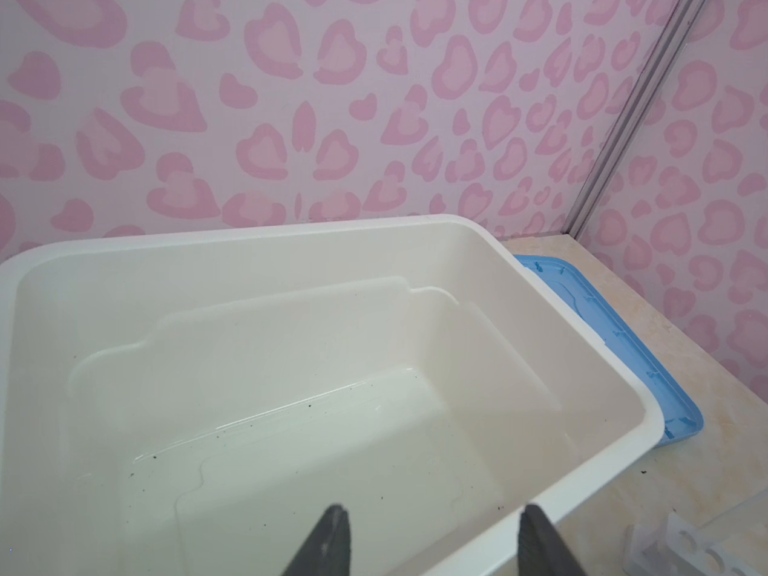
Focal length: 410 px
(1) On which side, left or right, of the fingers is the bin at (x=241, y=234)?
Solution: left
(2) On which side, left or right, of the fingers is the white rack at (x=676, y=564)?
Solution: right
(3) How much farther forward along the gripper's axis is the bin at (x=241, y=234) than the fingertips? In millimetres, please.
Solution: I'd say 200 millimetres.
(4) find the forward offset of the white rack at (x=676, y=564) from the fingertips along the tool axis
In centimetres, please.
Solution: Looks like 13.8 centimetres.
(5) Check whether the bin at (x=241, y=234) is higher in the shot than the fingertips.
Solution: Yes.
